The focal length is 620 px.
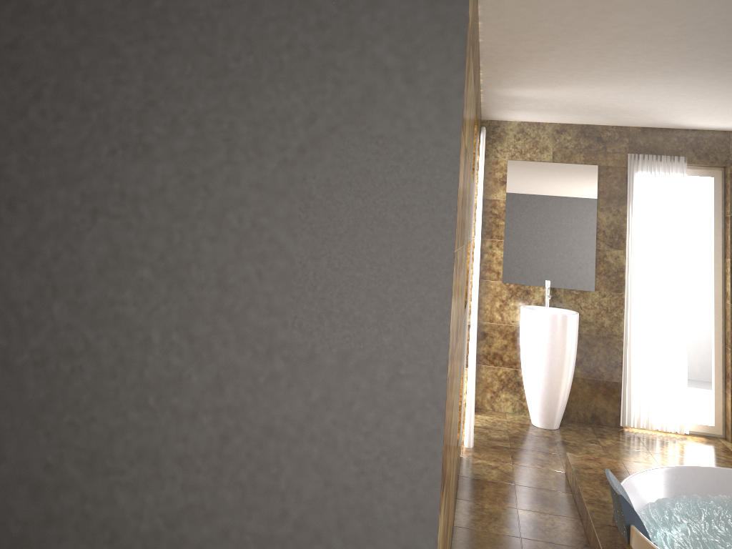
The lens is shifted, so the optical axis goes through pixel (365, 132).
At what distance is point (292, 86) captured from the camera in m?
1.95

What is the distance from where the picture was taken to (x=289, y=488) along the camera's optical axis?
1.76 metres

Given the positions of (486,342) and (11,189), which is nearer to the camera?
(11,189)

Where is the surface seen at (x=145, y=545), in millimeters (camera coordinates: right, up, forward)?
(-646, -1212, 1811)

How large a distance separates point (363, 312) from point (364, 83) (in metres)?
0.68

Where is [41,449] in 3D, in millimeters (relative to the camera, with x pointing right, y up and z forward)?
(-1008, -983, 1917)

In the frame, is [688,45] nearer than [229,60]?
No

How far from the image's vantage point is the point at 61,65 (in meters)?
2.12

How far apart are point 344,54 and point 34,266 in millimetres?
1226

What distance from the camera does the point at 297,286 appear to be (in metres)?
1.85

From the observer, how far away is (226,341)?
1860 mm

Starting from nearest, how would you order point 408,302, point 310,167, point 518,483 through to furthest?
point 408,302 < point 310,167 < point 518,483

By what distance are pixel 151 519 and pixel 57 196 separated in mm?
1029

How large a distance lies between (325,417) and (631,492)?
8.13 feet

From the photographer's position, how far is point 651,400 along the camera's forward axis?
4978mm

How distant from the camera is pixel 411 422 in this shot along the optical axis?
1727mm

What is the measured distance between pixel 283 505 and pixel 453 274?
0.81 m

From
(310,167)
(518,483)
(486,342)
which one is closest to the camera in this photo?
(310,167)

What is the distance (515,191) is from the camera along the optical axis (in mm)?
5475

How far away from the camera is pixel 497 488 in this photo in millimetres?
3647

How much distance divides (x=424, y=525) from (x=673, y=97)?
3.46 m

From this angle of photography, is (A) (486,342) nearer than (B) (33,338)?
No

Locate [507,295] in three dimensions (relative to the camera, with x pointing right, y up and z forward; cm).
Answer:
(123, -142, 536)
